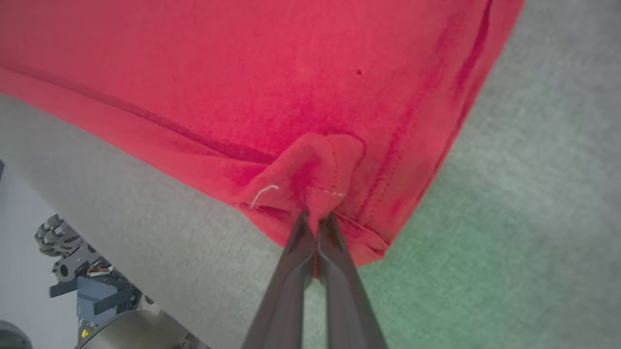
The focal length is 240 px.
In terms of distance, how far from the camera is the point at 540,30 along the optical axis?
86mm

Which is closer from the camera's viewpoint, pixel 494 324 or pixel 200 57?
pixel 494 324

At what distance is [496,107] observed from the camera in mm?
92

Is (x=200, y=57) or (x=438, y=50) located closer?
(x=438, y=50)

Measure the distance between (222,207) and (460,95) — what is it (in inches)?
4.96

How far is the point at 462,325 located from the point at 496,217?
0.050 m

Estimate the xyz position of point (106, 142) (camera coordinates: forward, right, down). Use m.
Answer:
(0.153, -0.132, -0.021)

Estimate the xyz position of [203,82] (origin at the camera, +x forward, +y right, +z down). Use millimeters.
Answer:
(130, -58, -50)

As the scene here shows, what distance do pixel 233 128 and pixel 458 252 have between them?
12.1 centimetres

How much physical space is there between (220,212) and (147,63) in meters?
0.098

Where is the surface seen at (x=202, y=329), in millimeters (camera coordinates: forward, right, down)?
(143, -65, 95)

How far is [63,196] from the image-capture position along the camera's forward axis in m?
0.170

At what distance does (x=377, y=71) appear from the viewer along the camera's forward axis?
0.337ft

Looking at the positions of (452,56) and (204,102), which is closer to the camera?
(452,56)

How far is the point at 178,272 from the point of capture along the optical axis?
145 mm

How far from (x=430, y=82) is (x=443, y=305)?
0.317ft

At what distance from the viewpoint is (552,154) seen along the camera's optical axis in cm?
8.8

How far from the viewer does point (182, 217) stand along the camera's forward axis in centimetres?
14.1

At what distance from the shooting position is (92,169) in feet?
0.523

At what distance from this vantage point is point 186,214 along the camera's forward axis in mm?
140

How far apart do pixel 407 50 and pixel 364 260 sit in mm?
93
